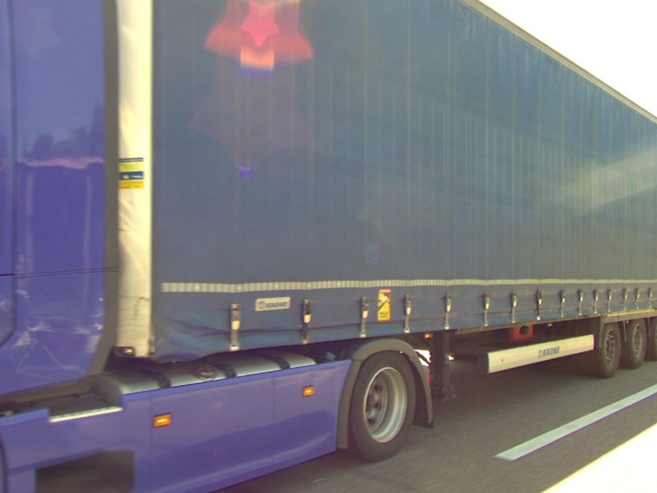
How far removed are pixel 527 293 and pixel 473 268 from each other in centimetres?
117

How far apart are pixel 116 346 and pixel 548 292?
4923 millimetres

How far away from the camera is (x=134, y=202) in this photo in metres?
3.02

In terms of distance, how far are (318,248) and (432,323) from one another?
1.63 metres

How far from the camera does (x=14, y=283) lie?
249 cm

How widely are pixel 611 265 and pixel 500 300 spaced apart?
331cm

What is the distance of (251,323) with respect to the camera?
11.8ft

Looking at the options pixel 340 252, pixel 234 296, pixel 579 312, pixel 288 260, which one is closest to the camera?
pixel 234 296

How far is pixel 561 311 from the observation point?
7392 millimetres

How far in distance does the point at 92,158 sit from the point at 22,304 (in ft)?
2.62

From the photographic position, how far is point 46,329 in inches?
102

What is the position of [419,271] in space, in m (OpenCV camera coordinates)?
(0.74, 0.21, 5.05)

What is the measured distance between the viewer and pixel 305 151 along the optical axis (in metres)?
3.98

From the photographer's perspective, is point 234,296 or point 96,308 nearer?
point 96,308

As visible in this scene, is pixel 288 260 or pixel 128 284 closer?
pixel 128 284

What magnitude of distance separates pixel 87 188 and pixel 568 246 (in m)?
6.28

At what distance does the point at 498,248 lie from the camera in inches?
242

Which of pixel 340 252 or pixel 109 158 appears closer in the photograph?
pixel 109 158

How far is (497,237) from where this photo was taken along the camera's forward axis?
6.19 metres

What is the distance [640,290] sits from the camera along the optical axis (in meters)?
9.82

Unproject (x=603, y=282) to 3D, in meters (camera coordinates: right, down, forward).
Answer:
(3.57, 0.47, 8.36)

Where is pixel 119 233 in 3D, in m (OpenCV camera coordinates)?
(-1.11, -0.07, 2.95)

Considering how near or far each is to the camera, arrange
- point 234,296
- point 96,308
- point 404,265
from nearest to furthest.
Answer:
point 96,308
point 234,296
point 404,265
